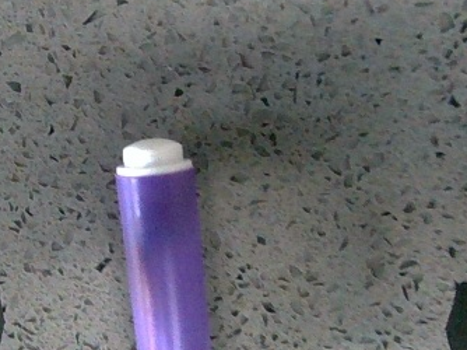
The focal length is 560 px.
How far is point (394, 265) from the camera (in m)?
0.117
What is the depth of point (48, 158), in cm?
12.1
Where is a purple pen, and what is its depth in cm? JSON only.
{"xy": [157, 179], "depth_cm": 10.6}
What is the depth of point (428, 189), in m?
0.114
